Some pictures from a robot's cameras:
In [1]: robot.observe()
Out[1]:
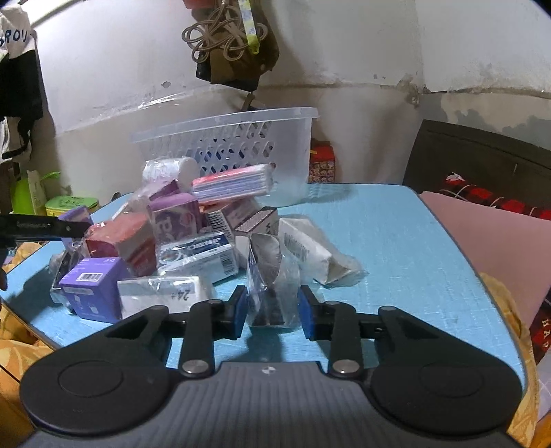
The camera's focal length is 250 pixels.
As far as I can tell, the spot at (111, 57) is 76.1 cm from the camera.
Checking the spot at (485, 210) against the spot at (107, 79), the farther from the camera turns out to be the spot at (107, 79).
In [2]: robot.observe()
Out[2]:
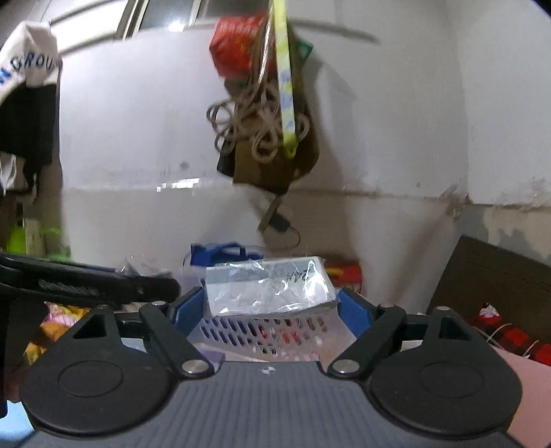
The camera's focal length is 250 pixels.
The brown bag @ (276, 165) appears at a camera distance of 65.8 cm.
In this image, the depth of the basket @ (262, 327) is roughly 12.9 cm.
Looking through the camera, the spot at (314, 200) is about 90.7 cm away.
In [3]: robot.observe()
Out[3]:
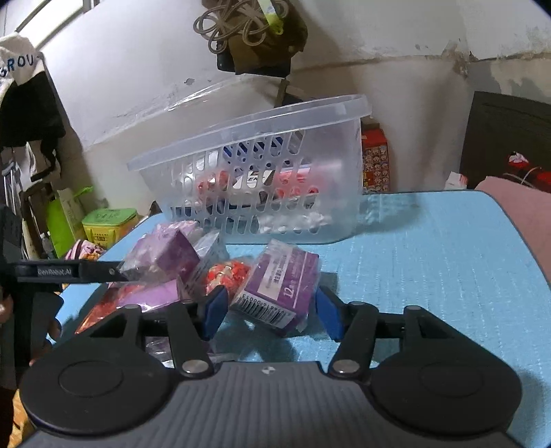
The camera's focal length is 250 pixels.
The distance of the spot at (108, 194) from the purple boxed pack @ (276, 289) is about 120.9 cm.
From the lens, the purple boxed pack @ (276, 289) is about 13.1 cm away.
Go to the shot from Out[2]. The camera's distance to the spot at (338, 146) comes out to 88.2 cm.
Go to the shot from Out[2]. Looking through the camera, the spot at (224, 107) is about 67.2 cm away.
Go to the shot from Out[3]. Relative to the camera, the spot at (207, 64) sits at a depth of 79.2 cm.
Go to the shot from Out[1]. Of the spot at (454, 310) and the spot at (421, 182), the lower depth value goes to the spot at (454, 310).
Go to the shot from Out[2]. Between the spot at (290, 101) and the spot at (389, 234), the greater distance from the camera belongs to the spot at (389, 234).
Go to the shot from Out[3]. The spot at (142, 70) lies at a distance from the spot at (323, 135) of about 99.8 cm.
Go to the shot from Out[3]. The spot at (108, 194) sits 103.4 cm from the camera.
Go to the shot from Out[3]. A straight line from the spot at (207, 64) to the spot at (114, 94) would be 43.2 cm long.
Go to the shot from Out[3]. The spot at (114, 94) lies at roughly 82.5 cm from the camera.
